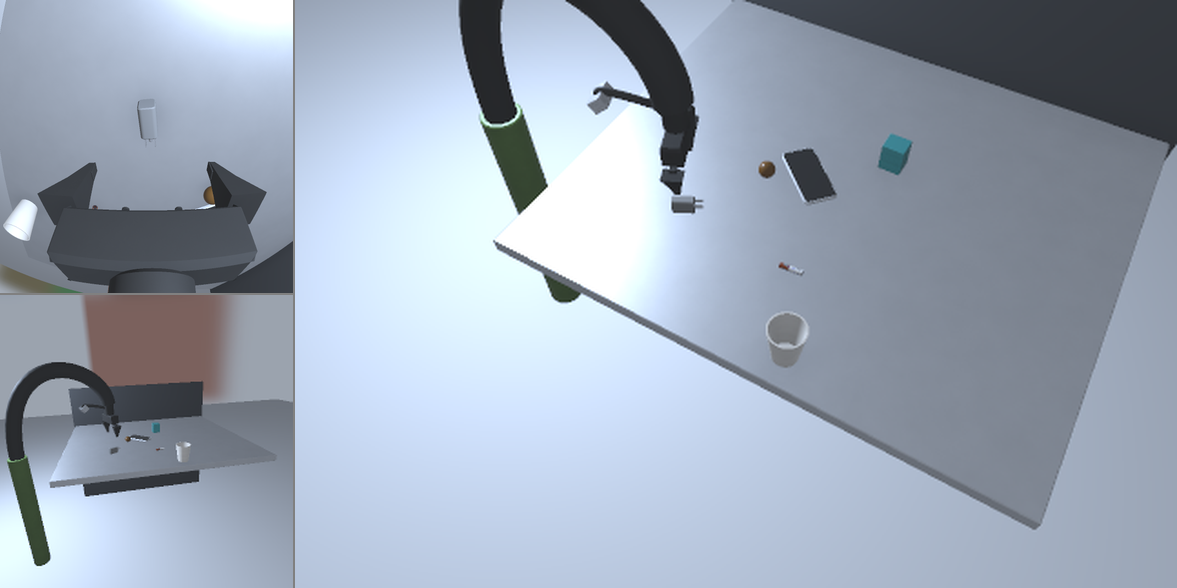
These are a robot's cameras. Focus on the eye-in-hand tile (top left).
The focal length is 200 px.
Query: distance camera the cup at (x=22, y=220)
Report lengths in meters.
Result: 0.339
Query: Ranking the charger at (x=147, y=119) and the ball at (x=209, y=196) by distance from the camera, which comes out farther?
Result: ball
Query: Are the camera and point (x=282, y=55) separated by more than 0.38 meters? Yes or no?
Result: No.
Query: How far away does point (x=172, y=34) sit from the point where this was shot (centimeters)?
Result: 20.0
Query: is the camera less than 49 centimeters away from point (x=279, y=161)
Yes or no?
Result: Yes.
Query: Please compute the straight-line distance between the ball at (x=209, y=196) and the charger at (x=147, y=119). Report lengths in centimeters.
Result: 17.6
